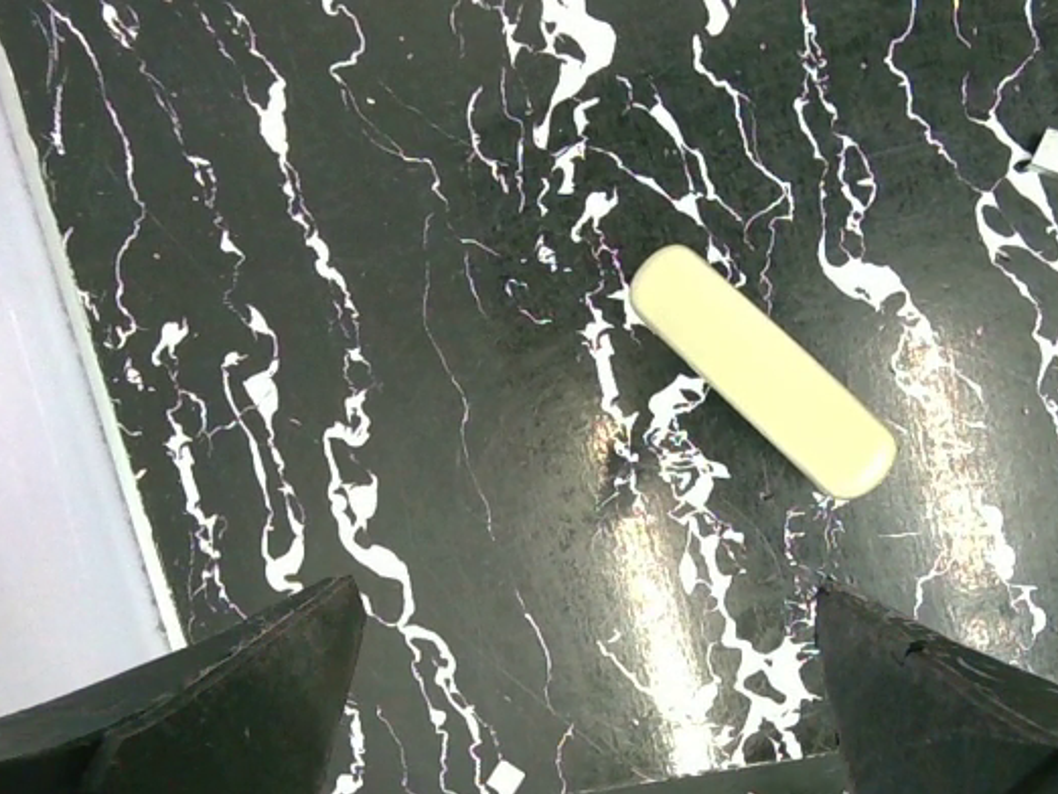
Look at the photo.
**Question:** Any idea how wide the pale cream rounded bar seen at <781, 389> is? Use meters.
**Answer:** Something like 0.027 m.

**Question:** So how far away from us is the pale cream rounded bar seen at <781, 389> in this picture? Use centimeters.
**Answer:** I'd estimate 24.8 cm.

